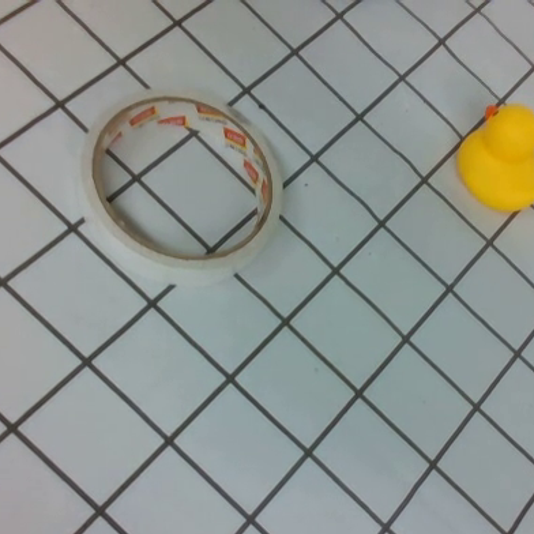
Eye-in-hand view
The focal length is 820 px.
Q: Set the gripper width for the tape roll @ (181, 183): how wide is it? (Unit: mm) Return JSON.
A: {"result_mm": 92}
